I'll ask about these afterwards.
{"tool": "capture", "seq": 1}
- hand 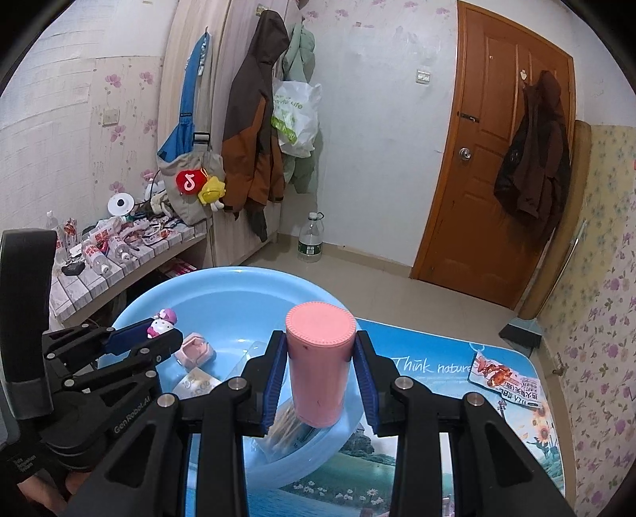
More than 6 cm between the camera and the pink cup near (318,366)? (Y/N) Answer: Y
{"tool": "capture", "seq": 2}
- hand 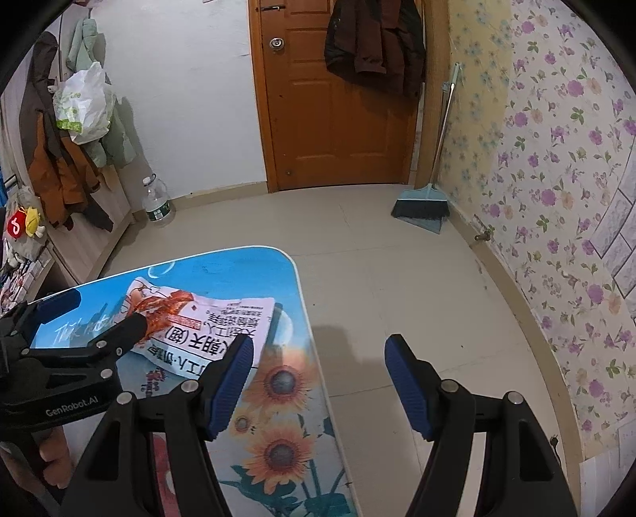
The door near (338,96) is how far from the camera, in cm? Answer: 105.6 cm
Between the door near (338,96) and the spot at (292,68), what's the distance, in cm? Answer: 29.3 cm
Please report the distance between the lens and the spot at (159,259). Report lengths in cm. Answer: 108.5 cm
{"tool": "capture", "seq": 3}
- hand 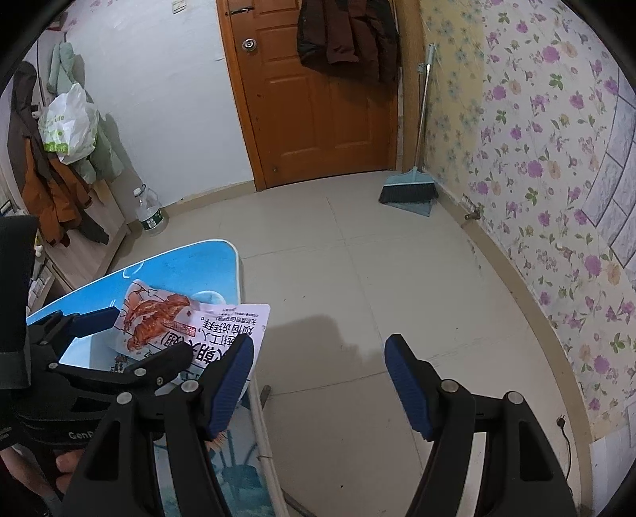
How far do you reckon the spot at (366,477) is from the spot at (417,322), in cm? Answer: 51.8 cm
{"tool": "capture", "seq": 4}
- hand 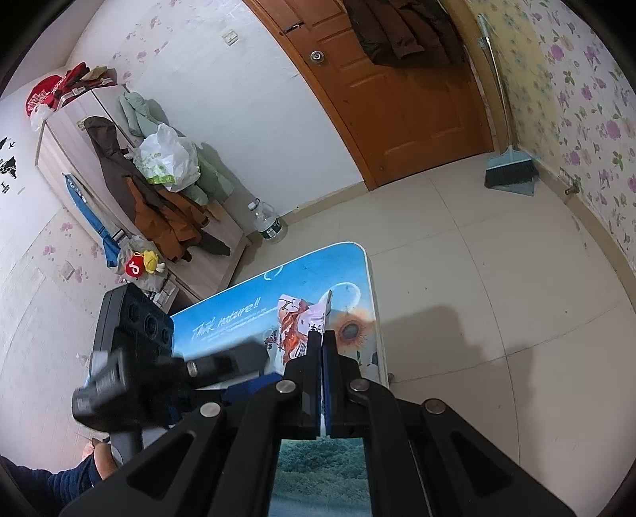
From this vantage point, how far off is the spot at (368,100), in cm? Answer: 108.3 cm
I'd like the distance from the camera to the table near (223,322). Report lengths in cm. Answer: 34.7 cm
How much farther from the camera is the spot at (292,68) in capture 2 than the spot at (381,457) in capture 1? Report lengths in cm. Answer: 71.9 cm
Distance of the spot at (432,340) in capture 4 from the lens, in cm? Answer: 71.3 cm
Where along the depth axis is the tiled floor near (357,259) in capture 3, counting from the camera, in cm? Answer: 97.7 cm
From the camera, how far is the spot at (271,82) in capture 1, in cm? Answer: 79.3 cm
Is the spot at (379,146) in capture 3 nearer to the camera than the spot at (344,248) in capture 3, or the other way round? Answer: the spot at (344,248) in capture 3
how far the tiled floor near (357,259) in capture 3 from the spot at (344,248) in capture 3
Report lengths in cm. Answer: 8.1 cm
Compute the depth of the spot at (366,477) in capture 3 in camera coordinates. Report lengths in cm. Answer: 46.3 cm
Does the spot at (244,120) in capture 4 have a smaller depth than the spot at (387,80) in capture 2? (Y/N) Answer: N
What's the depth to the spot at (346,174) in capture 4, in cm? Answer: 146.6 cm
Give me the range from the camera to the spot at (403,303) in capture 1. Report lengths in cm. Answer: 138.5 cm
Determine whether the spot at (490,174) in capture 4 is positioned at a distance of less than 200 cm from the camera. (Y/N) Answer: Y
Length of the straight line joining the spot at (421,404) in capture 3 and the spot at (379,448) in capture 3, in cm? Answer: 63.1 cm
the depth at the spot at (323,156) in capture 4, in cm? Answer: 138.8 cm
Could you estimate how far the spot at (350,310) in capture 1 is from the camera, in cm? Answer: 129.1 cm
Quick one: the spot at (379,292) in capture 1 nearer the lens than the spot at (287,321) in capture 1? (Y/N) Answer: N
